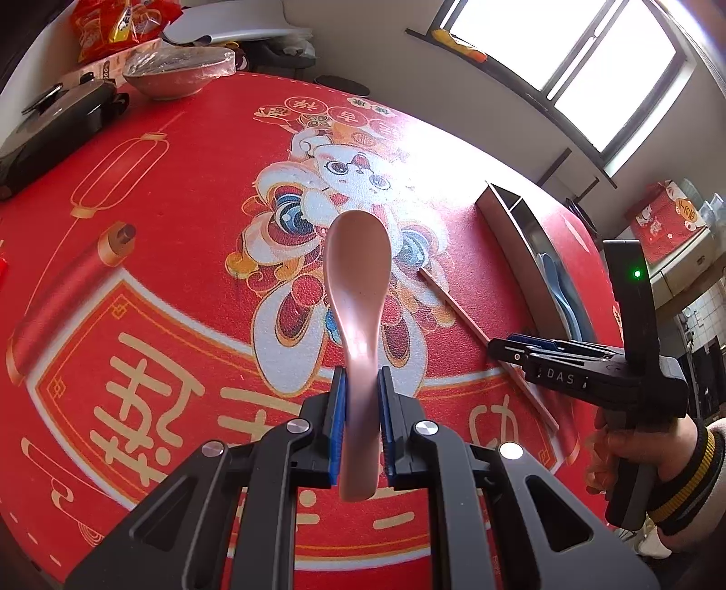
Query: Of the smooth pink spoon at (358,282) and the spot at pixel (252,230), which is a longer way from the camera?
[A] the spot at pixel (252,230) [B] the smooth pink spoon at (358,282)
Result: [A]
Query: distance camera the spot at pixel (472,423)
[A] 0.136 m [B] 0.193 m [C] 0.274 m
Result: [B]
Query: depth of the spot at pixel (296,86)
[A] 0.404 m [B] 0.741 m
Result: [A]
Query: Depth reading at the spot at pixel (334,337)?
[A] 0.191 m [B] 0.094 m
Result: [A]
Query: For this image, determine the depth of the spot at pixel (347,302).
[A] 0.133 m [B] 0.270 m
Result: [A]
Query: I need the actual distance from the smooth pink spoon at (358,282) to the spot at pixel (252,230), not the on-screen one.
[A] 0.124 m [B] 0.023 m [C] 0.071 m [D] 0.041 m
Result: [A]
